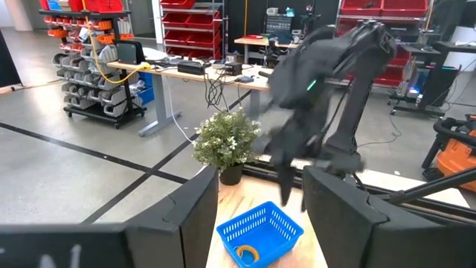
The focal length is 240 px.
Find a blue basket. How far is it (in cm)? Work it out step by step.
Pixel: (263, 229)
Edges: (229, 252), (292, 220)
Apparent size = sqrt((292 - 229)^2 + (252 - 220)^2) = 71 px
Physical size: about 15.2 cm
Depth = focal length * physical size / apparent size = 240 * 15.2 / 71 = 51.4 cm
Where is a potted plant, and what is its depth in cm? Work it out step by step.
Pixel: (228, 131)
Edges: (198, 130), (251, 154)
Apparent size = sqrt((251 - 198)^2 + (154 - 130)^2) = 58 px
Physical size: about 15.6 cm
Depth = focal length * physical size / apparent size = 240 * 15.6 / 58 = 64.6 cm
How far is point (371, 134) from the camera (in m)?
2.963
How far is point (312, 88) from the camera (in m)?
0.331
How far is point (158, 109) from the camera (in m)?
2.881
